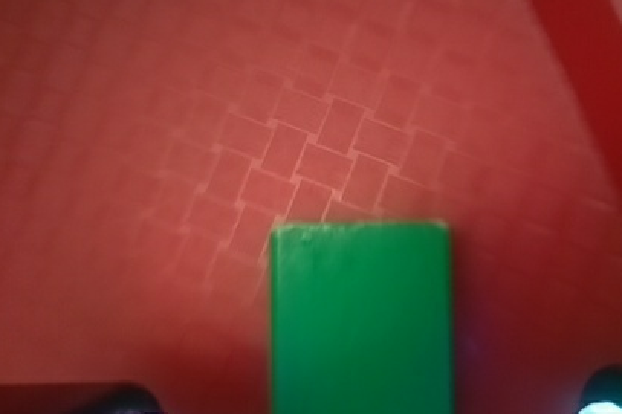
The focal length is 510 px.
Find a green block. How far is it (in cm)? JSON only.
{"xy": [361, 291], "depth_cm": 8.4}
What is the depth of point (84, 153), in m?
0.104
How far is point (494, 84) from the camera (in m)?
0.100
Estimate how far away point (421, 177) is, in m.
0.101
